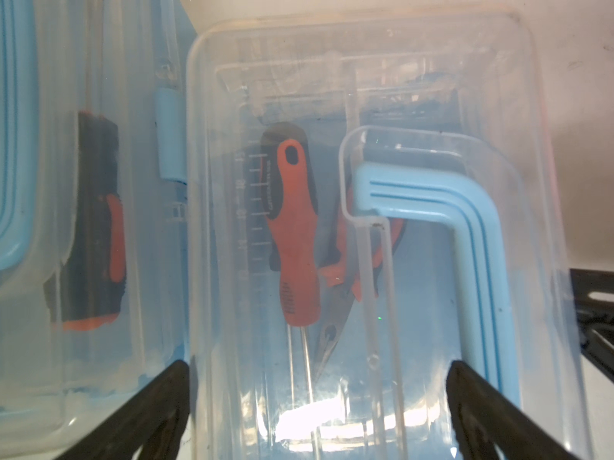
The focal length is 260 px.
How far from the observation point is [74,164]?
112mm

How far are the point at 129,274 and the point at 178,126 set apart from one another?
75mm

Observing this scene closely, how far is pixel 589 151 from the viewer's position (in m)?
0.206

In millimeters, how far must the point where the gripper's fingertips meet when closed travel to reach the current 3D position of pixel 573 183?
261

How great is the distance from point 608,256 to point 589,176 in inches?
2.54

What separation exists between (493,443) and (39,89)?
0.627ft

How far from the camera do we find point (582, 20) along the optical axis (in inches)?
8.47

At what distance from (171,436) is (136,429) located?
0.78 inches

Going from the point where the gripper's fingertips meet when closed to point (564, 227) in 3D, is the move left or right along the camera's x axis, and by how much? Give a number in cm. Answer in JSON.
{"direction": "right", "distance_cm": 21.0}

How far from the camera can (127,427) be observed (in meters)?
0.068

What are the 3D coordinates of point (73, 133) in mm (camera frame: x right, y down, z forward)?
(-96, -38, 112)

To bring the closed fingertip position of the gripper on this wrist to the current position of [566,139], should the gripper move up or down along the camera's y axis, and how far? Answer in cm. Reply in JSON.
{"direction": "up", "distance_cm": 12.3}

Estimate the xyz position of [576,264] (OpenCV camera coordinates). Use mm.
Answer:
(223, 27, 200)

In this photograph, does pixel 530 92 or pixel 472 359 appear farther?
pixel 530 92

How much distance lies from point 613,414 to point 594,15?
317mm

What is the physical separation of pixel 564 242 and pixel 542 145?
0.259 feet

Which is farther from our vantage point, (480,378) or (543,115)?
(543,115)

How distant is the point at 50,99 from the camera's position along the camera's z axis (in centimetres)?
10.6

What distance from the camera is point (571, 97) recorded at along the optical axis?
211 millimetres

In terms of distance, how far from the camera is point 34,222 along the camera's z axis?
10.5 centimetres

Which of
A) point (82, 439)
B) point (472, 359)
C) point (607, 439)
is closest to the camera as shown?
point (82, 439)

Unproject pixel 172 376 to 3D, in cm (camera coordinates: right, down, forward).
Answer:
(-4.4, 4.5, 8.7)

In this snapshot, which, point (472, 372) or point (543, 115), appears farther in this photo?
point (543, 115)

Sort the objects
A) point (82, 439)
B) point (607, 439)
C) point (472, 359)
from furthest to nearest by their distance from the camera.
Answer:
point (607, 439) → point (472, 359) → point (82, 439)

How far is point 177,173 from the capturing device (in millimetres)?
140

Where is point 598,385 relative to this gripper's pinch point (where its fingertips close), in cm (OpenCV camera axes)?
(22.5, 6.5, 9.6)

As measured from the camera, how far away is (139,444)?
0.073 metres
